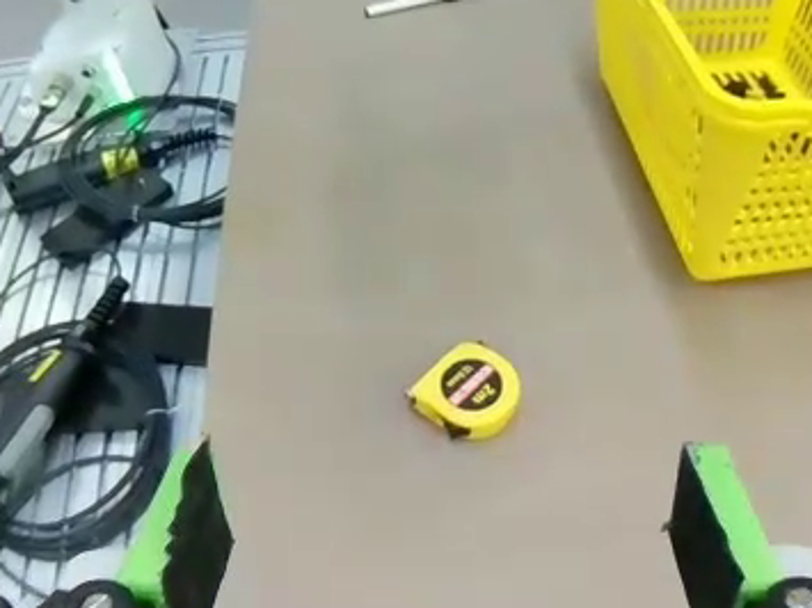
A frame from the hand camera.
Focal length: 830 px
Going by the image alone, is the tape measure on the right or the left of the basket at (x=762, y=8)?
left
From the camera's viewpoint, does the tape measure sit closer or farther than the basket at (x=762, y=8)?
closer
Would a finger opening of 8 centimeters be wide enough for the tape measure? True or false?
true
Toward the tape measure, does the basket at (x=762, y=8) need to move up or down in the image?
down
